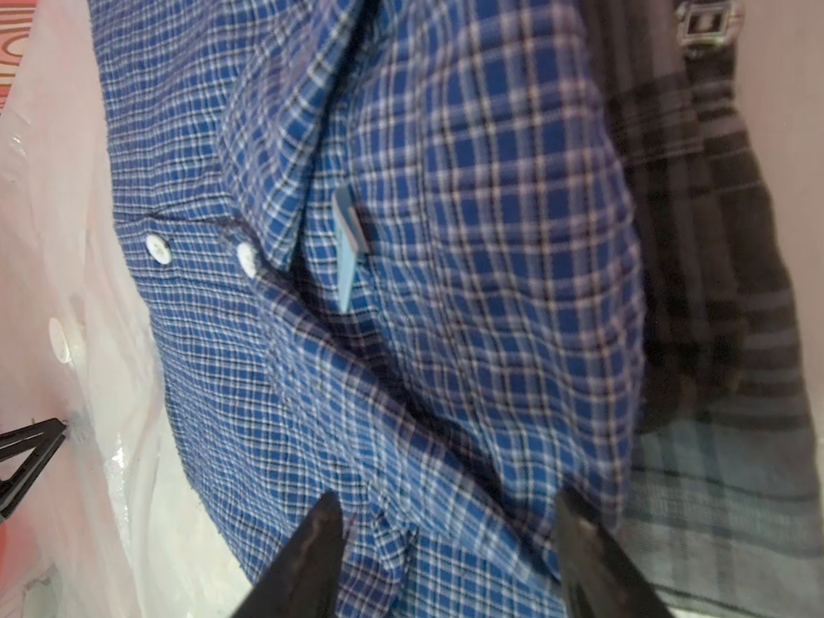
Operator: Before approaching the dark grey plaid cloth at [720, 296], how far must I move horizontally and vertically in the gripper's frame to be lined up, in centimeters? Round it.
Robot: right: 6cm, up: 4cm
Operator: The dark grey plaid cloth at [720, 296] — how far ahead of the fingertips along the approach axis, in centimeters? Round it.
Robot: 2cm
